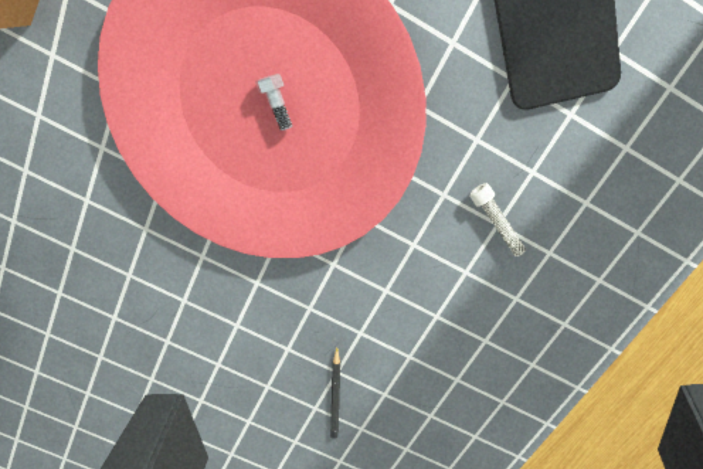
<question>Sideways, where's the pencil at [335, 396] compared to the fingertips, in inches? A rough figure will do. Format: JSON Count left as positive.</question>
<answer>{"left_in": 3}</answer>
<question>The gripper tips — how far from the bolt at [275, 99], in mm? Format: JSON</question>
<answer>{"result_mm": 315}</answer>
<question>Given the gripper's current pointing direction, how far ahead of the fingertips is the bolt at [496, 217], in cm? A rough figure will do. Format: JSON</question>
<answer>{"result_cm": 28}</answer>
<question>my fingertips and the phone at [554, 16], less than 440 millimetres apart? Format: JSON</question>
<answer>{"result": true}</answer>
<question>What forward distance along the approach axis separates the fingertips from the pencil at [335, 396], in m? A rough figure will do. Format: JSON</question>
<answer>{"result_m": 0.26}</answer>
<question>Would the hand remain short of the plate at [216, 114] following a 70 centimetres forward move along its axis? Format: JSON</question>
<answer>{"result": false}</answer>
